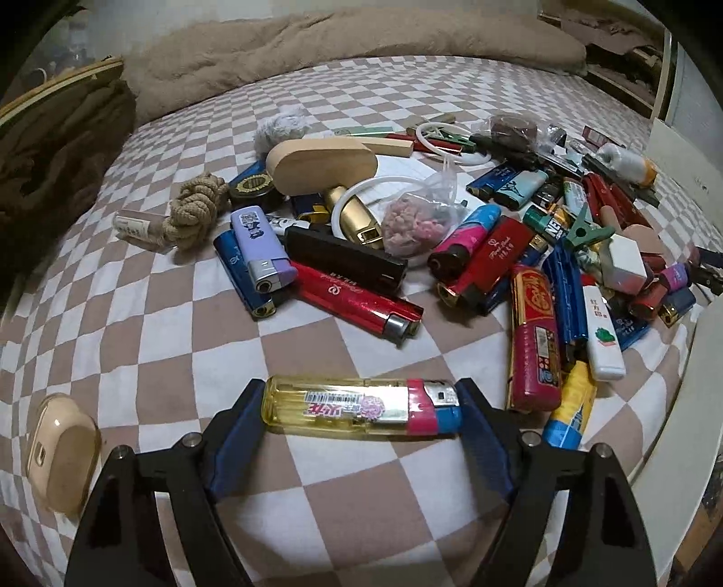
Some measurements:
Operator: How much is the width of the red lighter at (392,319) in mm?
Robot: roughly 17 mm
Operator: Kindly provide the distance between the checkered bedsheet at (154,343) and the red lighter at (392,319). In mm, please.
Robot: roughly 134 mm
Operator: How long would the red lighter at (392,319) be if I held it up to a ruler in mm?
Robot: roughly 67 mm
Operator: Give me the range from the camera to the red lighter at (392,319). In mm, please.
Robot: roughly 126 mm
